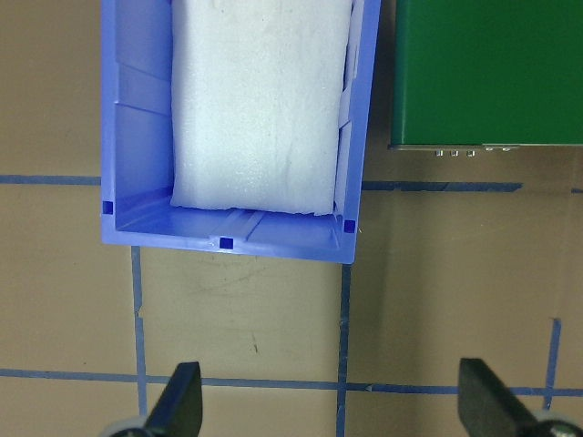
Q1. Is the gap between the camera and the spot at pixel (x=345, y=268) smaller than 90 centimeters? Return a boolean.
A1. True

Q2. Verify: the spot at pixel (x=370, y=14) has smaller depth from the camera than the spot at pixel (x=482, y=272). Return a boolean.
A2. True

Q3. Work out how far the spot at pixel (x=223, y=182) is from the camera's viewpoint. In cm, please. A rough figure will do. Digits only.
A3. 43

